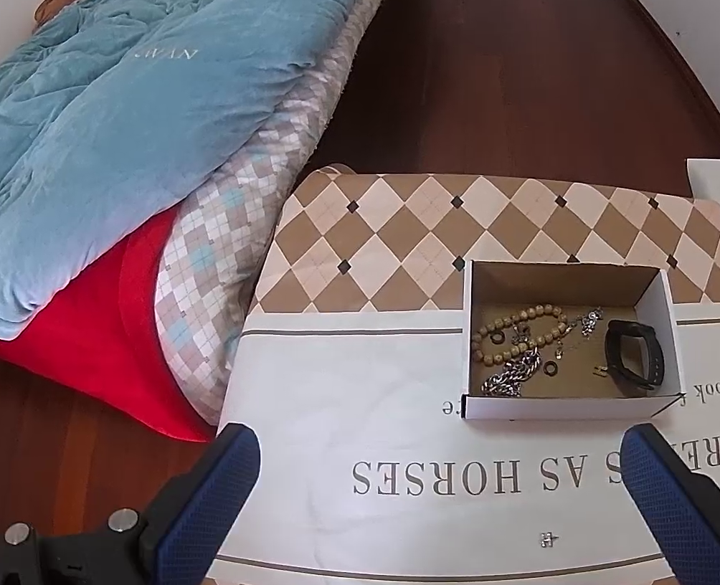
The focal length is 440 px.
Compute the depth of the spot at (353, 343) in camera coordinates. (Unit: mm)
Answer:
425mm
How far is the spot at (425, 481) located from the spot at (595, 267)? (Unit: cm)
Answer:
24cm
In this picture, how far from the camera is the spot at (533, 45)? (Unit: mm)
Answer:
1421mm
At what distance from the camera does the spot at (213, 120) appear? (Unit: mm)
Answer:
494mm
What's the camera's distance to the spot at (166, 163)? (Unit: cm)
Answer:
46cm
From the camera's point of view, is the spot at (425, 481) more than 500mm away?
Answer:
no
